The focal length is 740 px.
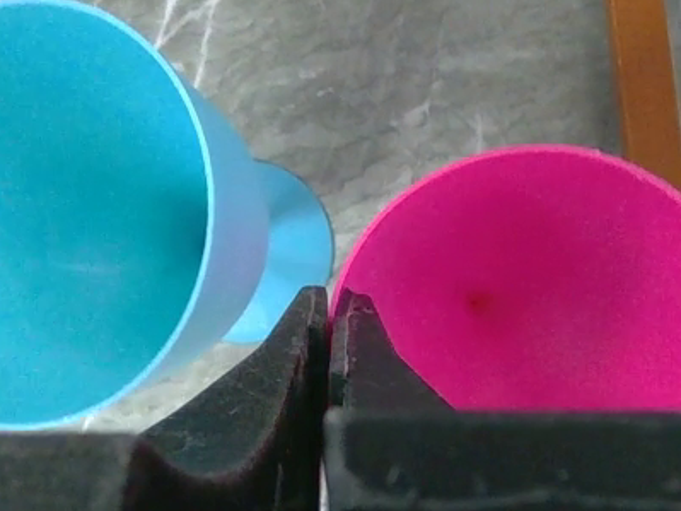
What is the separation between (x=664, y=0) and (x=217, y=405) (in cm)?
24.9

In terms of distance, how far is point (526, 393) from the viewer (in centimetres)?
19.3

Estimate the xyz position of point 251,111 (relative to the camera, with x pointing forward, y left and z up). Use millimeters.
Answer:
(310, 37, 60)

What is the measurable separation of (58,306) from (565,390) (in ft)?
0.439

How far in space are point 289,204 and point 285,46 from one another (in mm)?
67

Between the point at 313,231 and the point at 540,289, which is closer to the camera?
the point at 540,289

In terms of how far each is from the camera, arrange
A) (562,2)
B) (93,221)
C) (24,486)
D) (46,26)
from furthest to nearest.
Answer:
(562,2), (93,221), (46,26), (24,486)

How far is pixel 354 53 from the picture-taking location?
12.00 inches

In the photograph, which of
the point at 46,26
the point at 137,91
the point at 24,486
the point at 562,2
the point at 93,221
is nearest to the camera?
the point at 24,486

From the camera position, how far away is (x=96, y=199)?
22.2 cm

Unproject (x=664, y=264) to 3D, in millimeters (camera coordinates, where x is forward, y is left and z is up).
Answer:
(149, -66, -2)

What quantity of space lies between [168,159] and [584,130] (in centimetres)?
16.4

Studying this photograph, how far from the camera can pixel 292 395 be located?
9.7 cm

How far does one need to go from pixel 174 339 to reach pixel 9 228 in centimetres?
8.1

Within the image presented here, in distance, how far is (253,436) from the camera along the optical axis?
0.267 ft

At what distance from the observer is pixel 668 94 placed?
0.266 m

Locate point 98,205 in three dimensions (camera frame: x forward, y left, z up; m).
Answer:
(0.223, 0.072, 0.015)

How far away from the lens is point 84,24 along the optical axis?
0.152m

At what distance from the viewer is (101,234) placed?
0.226 m

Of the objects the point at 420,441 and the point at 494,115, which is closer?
the point at 420,441

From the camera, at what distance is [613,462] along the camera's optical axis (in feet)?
0.110

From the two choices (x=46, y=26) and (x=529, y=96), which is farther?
(x=529, y=96)

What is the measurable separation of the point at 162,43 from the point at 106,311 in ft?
0.496
